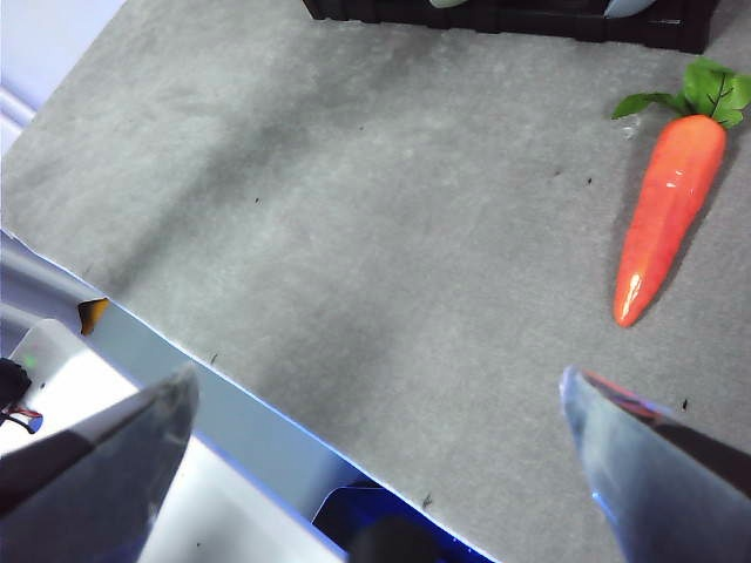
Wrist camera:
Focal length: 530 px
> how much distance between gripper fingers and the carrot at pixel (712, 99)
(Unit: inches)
Estimated at 13.1 in.
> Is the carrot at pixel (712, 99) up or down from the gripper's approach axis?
Move up.
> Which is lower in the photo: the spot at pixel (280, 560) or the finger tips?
In the photo, the spot at pixel (280, 560) appears lower than the finger tips.
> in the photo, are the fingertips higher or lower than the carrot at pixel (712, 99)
The fingertips are lower in the photo.
